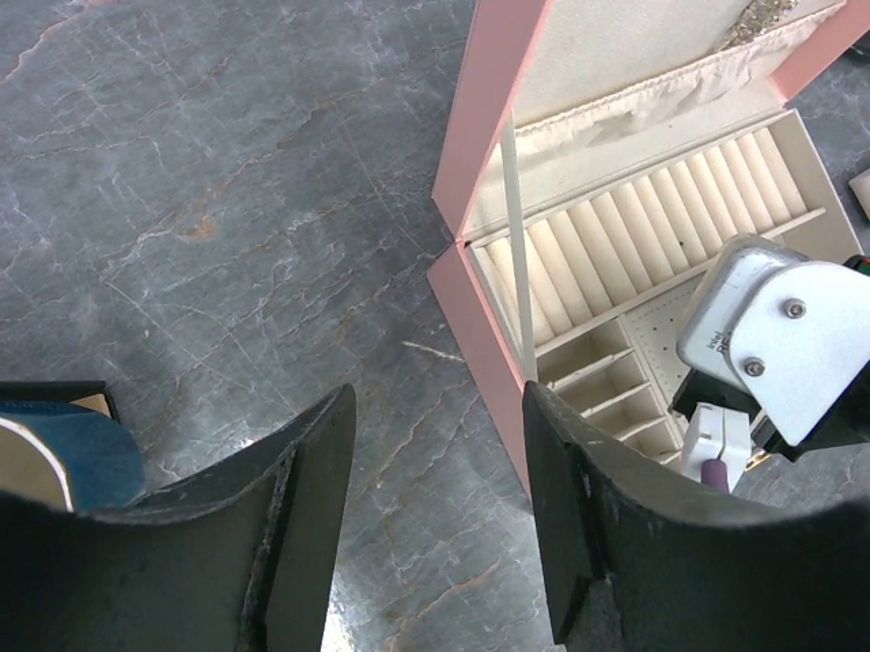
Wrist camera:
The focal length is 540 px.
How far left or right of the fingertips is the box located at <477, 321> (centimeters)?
Right 2.0 centimeters

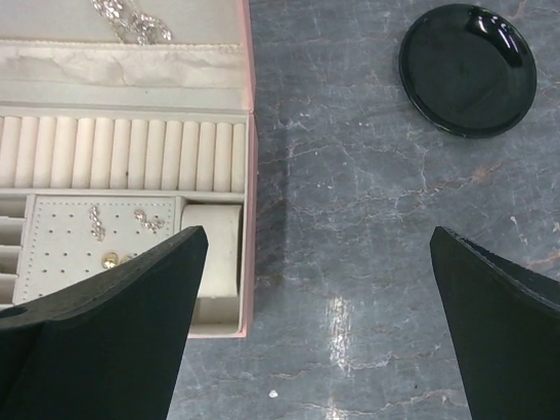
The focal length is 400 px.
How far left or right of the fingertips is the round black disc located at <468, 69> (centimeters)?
Right 16.1 centimeters

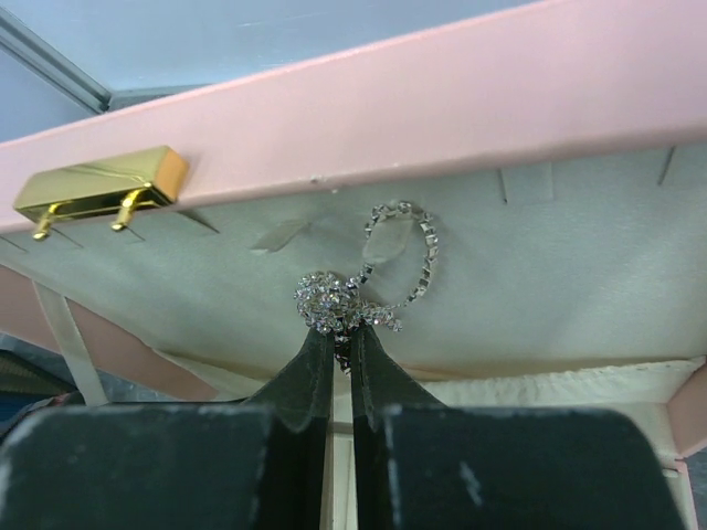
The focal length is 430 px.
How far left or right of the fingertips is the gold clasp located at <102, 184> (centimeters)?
Left 4.8 centimeters

